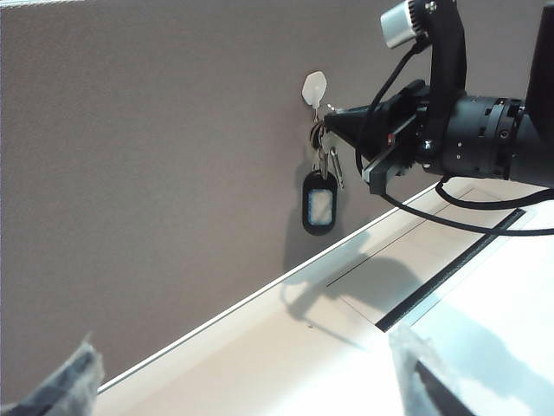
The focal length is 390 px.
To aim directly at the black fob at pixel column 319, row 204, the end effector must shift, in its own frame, down.
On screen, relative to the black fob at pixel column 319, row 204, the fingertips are lower.
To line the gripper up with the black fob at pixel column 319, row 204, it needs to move 46mm to the right.
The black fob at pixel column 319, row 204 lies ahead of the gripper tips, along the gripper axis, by 325mm.
